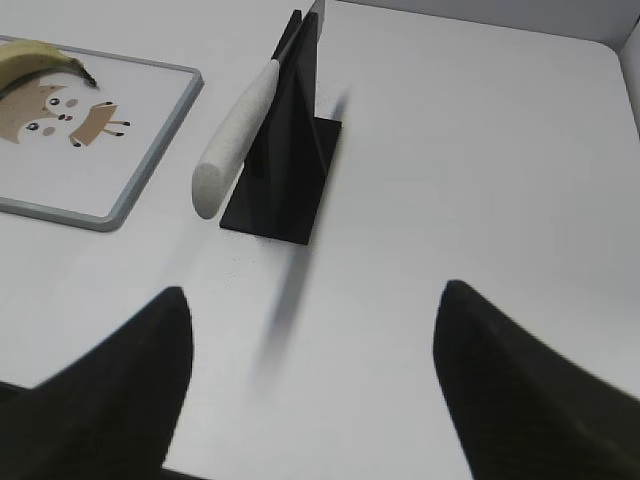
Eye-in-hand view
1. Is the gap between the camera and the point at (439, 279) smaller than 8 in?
No
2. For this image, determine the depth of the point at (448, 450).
Estimated at 12.6 in.
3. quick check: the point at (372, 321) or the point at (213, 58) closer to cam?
The point at (372, 321) is nearer.
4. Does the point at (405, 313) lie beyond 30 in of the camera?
No
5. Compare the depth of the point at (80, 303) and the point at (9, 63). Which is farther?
My answer is the point at (9, 63).
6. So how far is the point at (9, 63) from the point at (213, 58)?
My estimate is 8.0 in.
